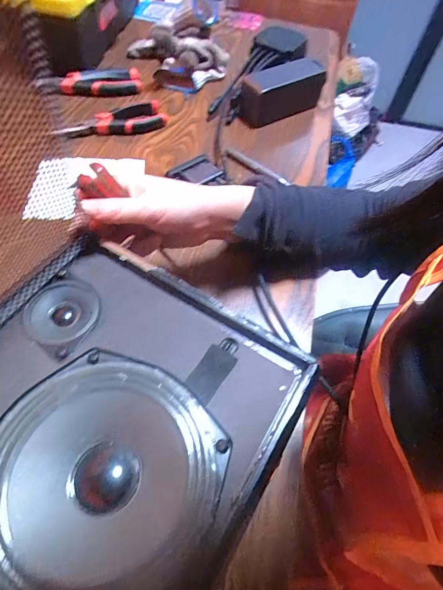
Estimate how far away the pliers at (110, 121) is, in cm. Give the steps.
Opposite edges: (57, 136), (162, 113)
Actual size across the view ~ 15.4 cm
Size in the image = sqrt((162 - 57)**2 + (136 - 113)**2) = 107 px
Focal length ~ 350 px
Depth = focal length * actual size / size in the image = 350 * 15.4 / 107 = 50.4 cm
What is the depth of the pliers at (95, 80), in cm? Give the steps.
Opposite edges: (35, 84), (141, 81)
Actual size across the view ~ 16.4 cm
Size in the image = sqrt((141 - 35)**2 + (84 - 81)**2) = 106 px
Depth = focal length * actual size / size in the image = 350 * 16.4 / 106 = 54.2 cm
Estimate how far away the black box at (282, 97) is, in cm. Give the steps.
Opposite edges: (238, 105), (326, 77)
Actual size across the view ~ 13.5 cm
Size in the image = sqrt((326 - 238)**2 + (105 - 77)**2) = 92 px
Depth = focal length * actual size / size in the image = 350 * 13.5 / 92 = 51.4 cm
